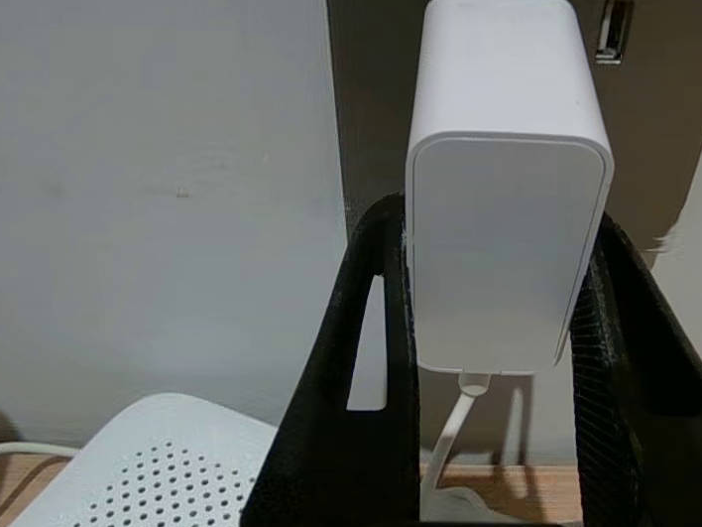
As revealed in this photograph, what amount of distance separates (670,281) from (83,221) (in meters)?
0.17

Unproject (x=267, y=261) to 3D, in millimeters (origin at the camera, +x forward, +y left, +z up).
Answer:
(193, 24, 1)

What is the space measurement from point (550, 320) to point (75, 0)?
0.12 meters

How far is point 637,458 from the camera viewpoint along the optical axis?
0.07 metres

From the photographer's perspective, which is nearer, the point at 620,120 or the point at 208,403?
the point at 620,120

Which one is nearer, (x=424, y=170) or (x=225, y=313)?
(x=424, y=170)

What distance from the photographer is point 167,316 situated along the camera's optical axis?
210mm

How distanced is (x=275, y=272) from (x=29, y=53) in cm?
8.3

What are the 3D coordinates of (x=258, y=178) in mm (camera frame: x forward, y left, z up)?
(174, 24, 23)

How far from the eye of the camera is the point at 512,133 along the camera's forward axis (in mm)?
85

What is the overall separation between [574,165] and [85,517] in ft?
0.56

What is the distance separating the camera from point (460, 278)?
0.341 feet

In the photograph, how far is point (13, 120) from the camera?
0.557ft

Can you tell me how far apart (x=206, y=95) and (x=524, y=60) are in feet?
0.29

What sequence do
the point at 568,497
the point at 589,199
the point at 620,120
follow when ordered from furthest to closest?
the point at 568,497
the point at 620,120
the point at 589,199

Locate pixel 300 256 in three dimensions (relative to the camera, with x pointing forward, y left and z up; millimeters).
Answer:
(190, 14, 2)

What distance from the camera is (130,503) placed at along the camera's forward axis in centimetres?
19.4

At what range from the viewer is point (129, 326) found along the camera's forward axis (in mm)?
214

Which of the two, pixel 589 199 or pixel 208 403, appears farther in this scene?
pixel 208 403

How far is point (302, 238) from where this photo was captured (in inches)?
7.34

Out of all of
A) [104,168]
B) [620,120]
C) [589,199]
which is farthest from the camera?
[104,168]

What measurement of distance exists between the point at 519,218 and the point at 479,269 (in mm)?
12

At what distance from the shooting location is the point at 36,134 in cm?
17.2
